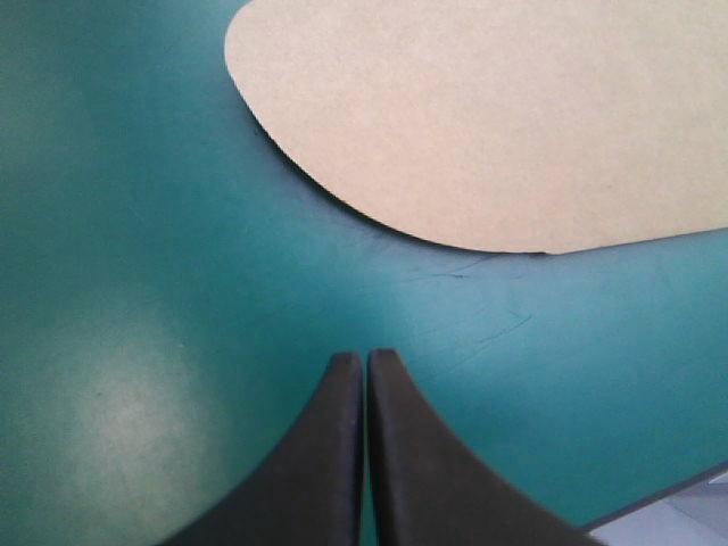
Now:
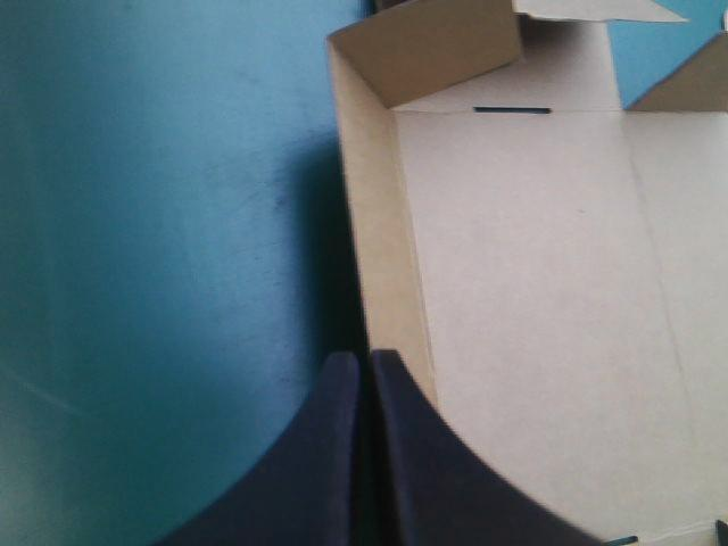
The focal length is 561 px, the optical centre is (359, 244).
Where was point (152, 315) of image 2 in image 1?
out of view
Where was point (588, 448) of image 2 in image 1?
out of view
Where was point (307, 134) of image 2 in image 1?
out of view
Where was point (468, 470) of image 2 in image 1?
on the gripper
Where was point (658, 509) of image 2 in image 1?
out of view
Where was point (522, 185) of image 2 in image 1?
out of view
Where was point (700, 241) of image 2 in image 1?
out of view
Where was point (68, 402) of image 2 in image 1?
out of view
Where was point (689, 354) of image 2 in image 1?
out of view
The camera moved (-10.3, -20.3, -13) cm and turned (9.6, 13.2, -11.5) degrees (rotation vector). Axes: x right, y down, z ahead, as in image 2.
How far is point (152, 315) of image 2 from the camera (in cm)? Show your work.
Same point in image 1: out of view, so can't triangulate
Depth ≈ 30.2 cm
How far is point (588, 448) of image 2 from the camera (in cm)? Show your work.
Same point in image 1: out of view, so can't triangulate
Depth ≈ 35.2 cm
